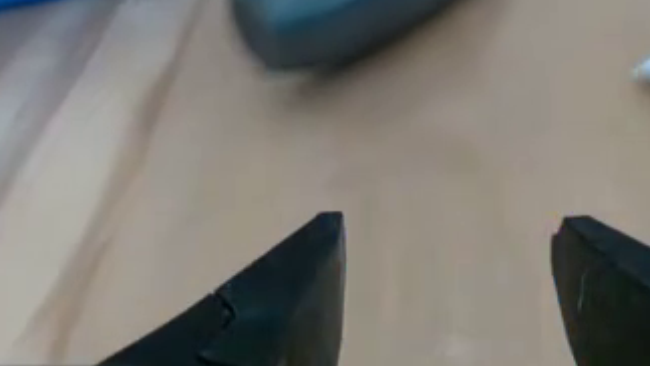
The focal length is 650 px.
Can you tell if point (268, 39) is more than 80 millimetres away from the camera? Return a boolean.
true
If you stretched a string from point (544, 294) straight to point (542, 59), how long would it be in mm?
90
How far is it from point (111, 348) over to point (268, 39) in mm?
97
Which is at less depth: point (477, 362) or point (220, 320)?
point (220, 320)
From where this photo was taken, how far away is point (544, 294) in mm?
136
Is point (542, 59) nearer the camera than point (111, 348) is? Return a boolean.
false
